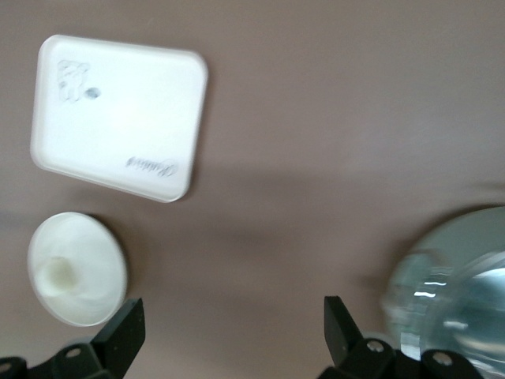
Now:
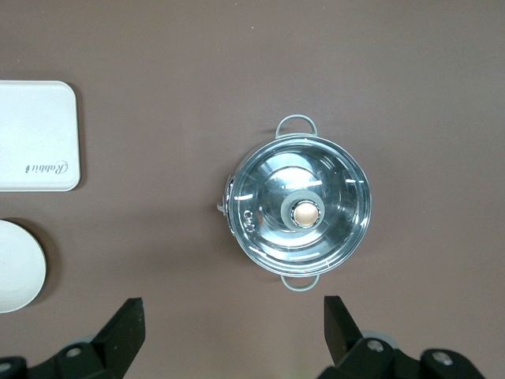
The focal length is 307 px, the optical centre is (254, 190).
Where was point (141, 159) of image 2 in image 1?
[273, 183]
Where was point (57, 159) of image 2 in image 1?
[166, 157]
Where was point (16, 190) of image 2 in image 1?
[114, 184]
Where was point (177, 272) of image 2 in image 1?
[281, 351]
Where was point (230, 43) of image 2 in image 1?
[469, 24]
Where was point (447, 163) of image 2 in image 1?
out of view
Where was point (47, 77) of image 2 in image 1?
[178, 47]
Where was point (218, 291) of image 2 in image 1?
out of view
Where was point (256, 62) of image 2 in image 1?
out of view
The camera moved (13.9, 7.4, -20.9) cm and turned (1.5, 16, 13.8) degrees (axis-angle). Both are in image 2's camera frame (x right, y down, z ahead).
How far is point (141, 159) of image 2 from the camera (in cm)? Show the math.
In image 1: (273, 183)
Lens distortion: small
Without the rotation = (273, 183) rotated by (-1.5, -16, -13.8) degrees = (186, 197)
Parallax in x = 186 − 141 = 45 px
Pixels from centre = 186 − 254 = -68 px
Depth = (focal length × move right − pixels from centre × move ahead) ÷ parallax = (307 × 13.9 − (-68) × (-20.9)) ÷ 45 = (4267.3 − 1421.2) ÷ 45 = 2846.1 ÷ 45 = 63.2 cm
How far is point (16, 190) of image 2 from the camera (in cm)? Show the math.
In image 1: (114, 184)
Lens distortion: small
Without the rotation = (114, 184) rotated by (-1.5, -16, -13.8) degrees = (-3, 244)
Parallax in y = 244 − 190 = 54 px
Pixels from centre = 244 − 190 = 54 px
Depth = (focal length × move down − pixels from centre × move ahead) ÷ parallax = (307 × 7.4 − 54 × (-20.9)) ÷ 54 = (2271.8 − (-1128.6)) ÷ 54 = 3400.4 ÷ 54 = 63.0 cm
